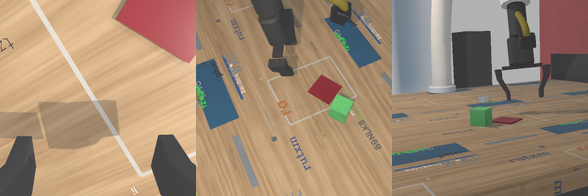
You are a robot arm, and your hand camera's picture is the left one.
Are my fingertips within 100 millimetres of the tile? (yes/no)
yes
